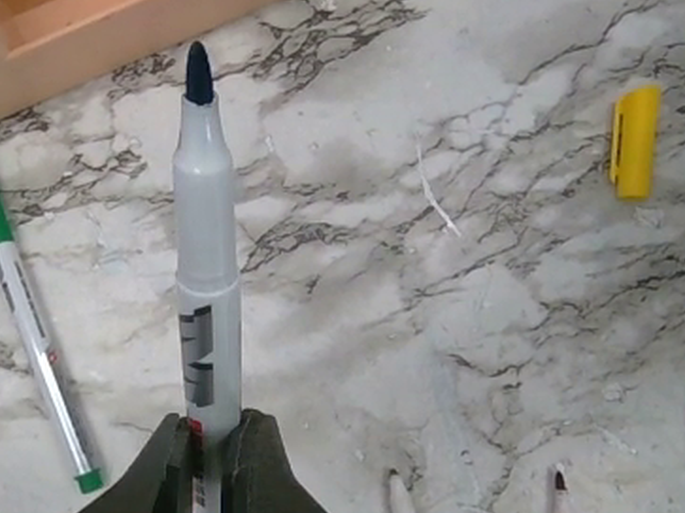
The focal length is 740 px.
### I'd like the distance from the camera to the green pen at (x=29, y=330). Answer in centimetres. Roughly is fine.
~26 centimetres

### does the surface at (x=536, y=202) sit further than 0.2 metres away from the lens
yes

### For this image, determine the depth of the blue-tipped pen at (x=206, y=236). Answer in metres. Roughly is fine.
~0.10 metres

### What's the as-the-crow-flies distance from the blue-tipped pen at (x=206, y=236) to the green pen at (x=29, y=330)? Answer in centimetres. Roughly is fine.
~19 centimetres

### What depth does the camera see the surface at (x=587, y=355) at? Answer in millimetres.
~291 millimetres

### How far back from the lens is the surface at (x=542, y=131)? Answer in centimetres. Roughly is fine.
~30 centimetres

